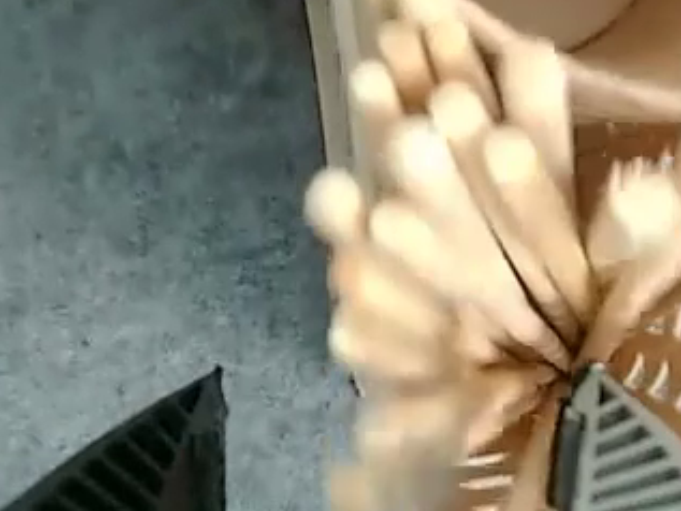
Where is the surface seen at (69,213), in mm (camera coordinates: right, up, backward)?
(-75, 12, -266)

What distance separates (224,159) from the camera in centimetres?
26.8

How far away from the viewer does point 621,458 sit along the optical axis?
0.358 ft

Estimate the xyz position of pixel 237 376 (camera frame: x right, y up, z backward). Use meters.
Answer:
(-0.029, -0.034, -0.269)

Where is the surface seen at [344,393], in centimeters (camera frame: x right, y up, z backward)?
(0.1, -3.9, -27.1)

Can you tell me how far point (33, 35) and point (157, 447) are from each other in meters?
0.181

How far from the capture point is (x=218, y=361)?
268mm

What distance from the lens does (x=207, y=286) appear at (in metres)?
0.268

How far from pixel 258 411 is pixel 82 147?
0.291 ft

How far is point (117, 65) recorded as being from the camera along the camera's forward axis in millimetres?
266

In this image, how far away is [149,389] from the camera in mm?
267

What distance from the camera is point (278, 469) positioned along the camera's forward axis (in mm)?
270

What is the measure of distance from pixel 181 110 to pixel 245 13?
0.106 feet

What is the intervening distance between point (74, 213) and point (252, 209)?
0.164ft

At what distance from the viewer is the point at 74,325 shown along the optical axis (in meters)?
0.266

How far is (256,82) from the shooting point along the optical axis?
26.9 centimetres
